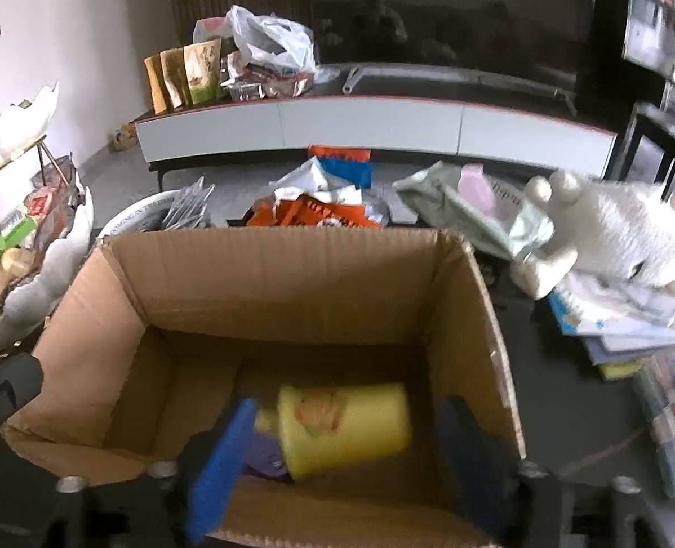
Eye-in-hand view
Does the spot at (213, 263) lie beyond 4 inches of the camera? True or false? true
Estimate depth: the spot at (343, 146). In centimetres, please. 120.8 centimetres
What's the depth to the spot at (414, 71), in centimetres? 123.9 centimetres
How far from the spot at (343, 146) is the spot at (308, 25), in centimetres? 57.0 centimetres
